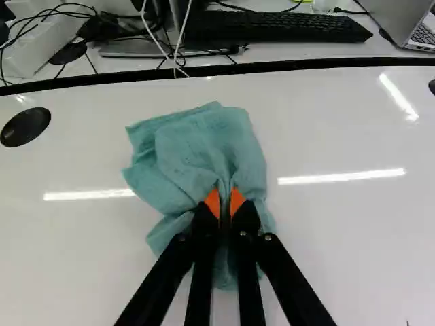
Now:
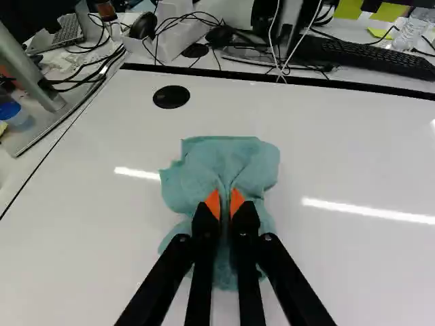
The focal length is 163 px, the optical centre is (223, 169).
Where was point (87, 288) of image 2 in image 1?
out of view
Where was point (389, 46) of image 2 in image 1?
[309, 9]
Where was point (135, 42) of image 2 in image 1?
out of view
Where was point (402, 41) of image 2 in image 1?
[321, 1]
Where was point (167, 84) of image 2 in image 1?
[22, 109]
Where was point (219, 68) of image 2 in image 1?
[94, 71]
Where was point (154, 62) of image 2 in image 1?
[6, 83]
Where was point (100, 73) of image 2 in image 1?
out of view
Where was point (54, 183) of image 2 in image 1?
out of view
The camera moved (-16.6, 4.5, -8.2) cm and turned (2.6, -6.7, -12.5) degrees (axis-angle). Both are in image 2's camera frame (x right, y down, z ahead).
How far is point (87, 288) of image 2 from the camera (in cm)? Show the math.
In image 1: out of view, so can't triangulate
Estimated depth: about 20.3 cm
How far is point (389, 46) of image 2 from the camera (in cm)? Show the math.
In image 1: (309, 9)
Lens distortion: too large to triangulate
Estimated depth: about 52.5 cm
